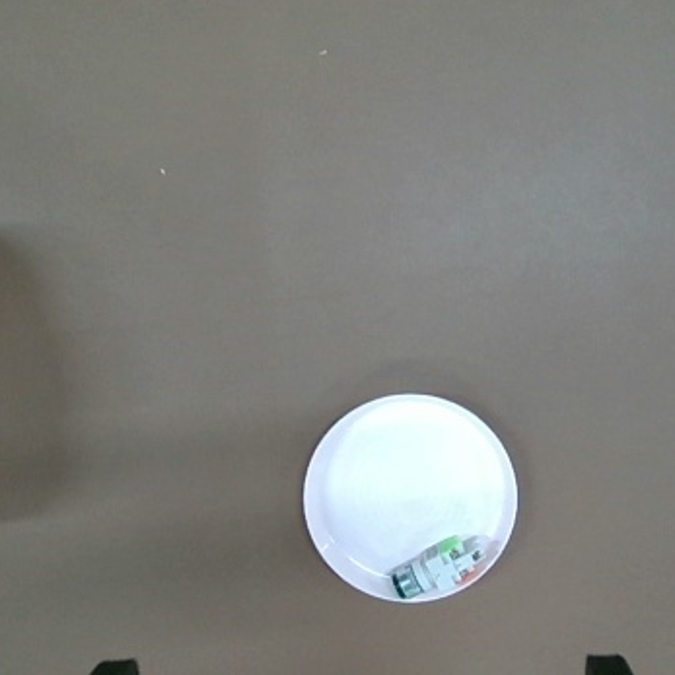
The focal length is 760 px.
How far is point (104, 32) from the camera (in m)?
0.621
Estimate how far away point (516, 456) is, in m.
0.662
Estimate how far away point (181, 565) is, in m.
0.676
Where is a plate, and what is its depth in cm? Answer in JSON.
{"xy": [411, 471], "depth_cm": 66.2}
